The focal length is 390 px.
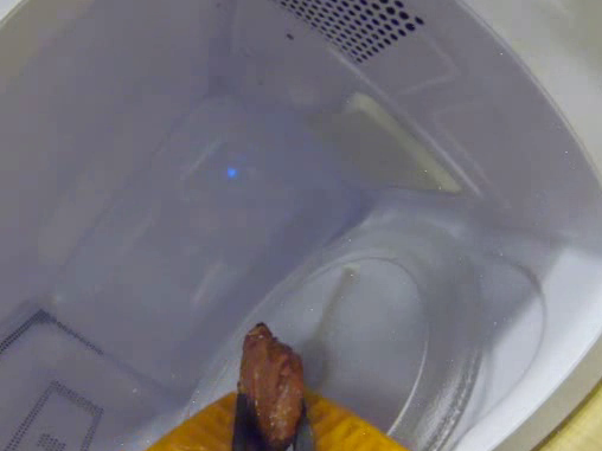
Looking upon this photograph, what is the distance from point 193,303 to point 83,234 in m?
0.117

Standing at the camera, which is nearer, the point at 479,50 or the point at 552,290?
the point at 479,50

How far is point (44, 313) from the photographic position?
0.899ft

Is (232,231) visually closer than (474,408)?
No

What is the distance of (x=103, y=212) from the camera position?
0.279m

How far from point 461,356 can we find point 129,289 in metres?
0.270

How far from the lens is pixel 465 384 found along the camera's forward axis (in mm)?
132

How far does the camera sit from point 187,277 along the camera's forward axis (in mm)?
315

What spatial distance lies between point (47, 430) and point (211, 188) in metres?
0.256

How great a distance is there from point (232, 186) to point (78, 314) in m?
0.190

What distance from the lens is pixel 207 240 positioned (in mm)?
315

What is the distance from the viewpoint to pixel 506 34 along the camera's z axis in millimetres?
76

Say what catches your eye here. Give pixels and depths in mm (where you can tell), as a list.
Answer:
- food (269, 391): 117 mm
- glass turntable (424, 343)

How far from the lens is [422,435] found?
126 millimetres

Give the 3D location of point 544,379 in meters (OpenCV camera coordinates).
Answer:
(0.090, 0.060, 0.106)

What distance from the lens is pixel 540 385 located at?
4.13 inches

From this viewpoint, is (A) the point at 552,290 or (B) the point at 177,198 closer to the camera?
(A) the point at 552,290

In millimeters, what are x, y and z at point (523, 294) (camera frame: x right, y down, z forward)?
(96, 31, 140)
